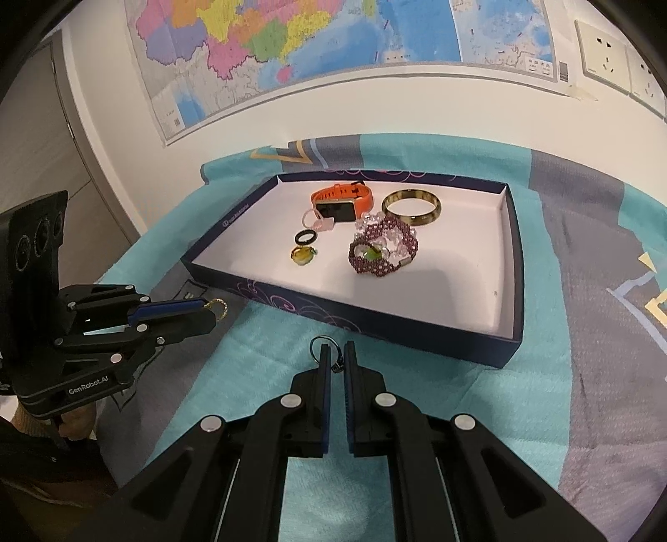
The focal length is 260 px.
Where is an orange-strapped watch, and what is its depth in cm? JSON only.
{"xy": [344, 202], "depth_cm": 23.8}
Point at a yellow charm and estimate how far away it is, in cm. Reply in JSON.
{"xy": [302, 254], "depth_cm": 22.1}
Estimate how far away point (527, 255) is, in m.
0.171
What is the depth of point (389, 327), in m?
0.142
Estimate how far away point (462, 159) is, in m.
0.286
